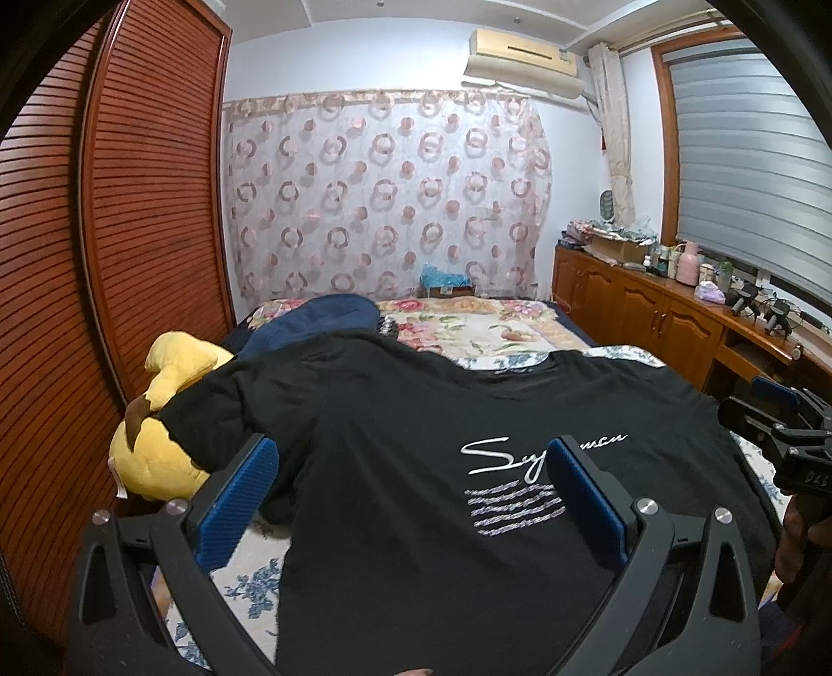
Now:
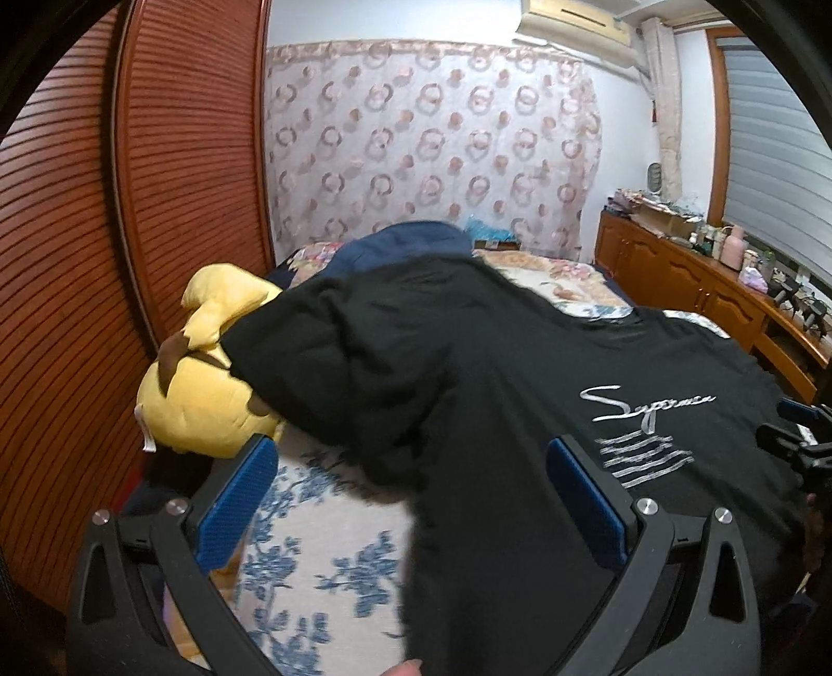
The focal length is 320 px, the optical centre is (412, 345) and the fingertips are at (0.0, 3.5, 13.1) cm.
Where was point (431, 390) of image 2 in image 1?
[300, 455]
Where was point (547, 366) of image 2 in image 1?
[426, 427]
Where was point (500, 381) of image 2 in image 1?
[364, 446]
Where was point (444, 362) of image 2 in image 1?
[309, 433]
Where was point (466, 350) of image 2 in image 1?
[334, 421]
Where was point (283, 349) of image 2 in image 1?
[204, 421]
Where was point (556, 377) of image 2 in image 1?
[433, 436]
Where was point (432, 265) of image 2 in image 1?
[327, 343]
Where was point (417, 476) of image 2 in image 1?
[291, 519]
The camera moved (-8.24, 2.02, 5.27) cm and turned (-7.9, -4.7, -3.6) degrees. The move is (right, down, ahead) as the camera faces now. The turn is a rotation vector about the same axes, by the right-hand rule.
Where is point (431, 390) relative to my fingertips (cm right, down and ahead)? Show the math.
Match in image 1: (300, 455)
Lens distortion: too large to triangulate
Depth by eye ≈ 18.6 cm
Right of the camera = (x - centre x) × depth / focal length = (431 - 412) × 18.6 / 320 = 1.1 cm
Down from the camera = (y - centre y) × depth / focal length = (390 - 345) × 18.6 / 320 = 2.6 cm
From the fingertips = (right, down, depth) - fingertips = (1.1, 2.6, 18.6) - (0.0, 3.5, 13.1) = (1.1, -0.9, 5.5) cm
Is that point where the fingertips would close? no
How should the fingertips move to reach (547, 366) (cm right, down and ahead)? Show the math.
Match in image 1: (426, 427)
Lens distortion: too large to triangulate
Depth by eye ≈ 26.7 cm
Right of the camera ≈ 12.0 cm
Down from the camera ≈ 1.9 cm
From the fingertips = (right, down, depth) - fingertips = (12.0, 1.9, 26.7) - (0.0, 3.5, 13.1) = (12.0, -1.6, 13.6) cm
Is that point where the fingertips would close? no
